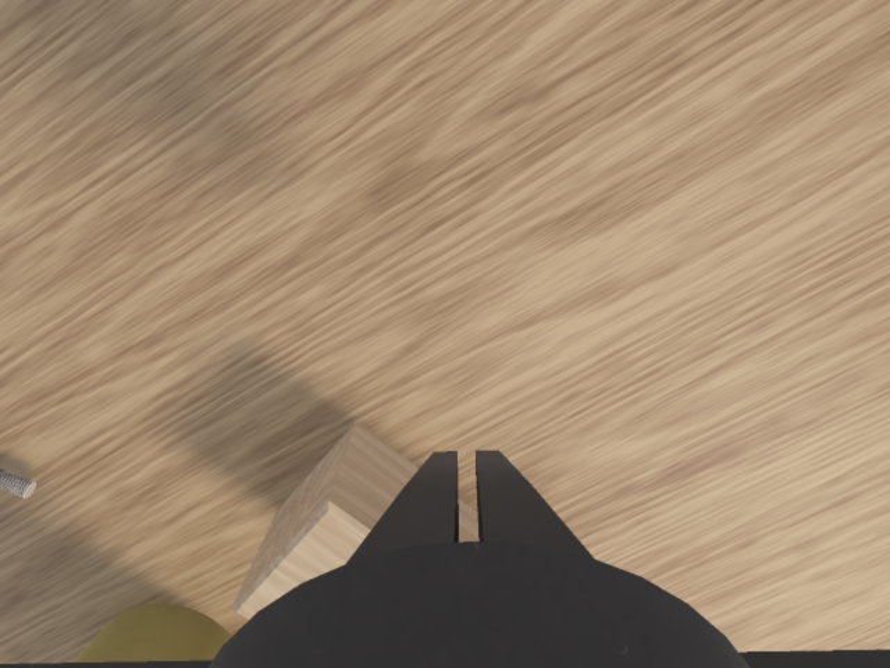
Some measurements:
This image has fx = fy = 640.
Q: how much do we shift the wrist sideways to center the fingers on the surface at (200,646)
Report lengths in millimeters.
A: 89 millimeters left
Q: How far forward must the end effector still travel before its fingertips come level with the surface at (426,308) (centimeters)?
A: 7.7 centimeters
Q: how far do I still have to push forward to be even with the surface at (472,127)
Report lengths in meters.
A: 0.078 meters
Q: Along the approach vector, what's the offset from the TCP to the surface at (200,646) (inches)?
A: 2.5 inches
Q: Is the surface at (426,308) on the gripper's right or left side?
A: left
